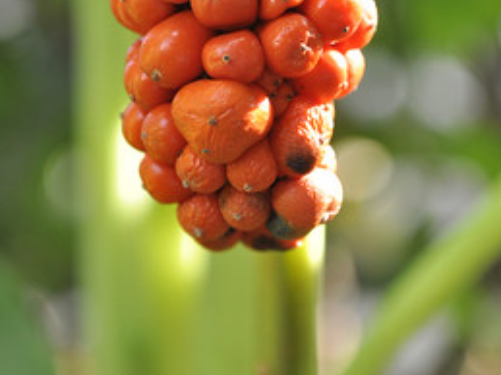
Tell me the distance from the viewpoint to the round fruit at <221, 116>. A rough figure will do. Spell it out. Eleven inches.
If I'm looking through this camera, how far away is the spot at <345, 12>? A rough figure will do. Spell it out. Twelve inches.
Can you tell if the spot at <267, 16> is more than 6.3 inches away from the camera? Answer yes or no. Yes.
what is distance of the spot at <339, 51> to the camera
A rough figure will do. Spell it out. Twelve inches.
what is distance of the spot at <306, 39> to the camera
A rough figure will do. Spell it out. Eleven inches.
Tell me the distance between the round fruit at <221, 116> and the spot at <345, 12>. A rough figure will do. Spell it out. One inch.
